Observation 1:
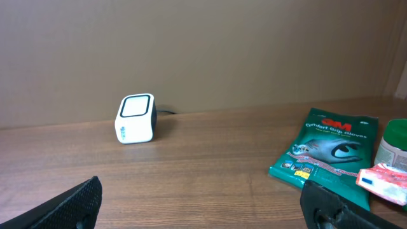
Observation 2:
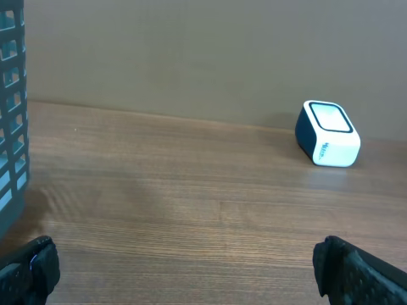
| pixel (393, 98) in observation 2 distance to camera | 0.643 m |
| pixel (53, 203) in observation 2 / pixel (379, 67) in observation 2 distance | 0.671 m |
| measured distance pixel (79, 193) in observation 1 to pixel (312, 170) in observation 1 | 0.360 m |
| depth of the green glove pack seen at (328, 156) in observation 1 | 0.375 m |
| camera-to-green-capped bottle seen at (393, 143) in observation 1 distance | 0.311 m |
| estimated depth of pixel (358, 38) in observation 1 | 0.552 m |
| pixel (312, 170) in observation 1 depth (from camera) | 0.345 m |
